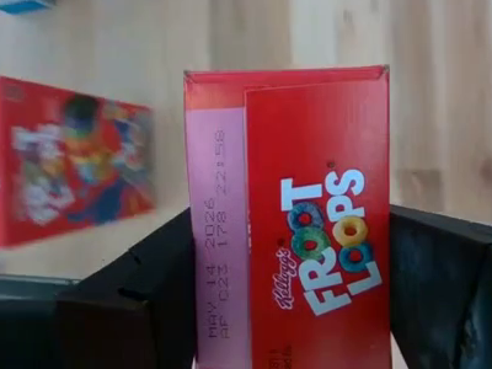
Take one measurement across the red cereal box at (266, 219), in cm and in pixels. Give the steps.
Actual span ≈ 4.1 cm
Opposite edges: (194, 221), (388, 216)
Span in pixels = √((388 − 194)² + (221 − 216)²) = 194 px
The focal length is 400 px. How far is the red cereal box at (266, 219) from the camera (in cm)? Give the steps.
Distance = focal length × actual span ÷ span in pixels = 400 × 4.1 ÷ 194 = 8.5 cm
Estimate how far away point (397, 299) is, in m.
0.081
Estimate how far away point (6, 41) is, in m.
0.315
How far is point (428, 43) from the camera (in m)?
0.357
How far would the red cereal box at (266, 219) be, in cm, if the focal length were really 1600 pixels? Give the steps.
Distance = focal length × actual span ÷ span in pixels = 1600 × 4.1 ÷ 194 = 33.8 cm
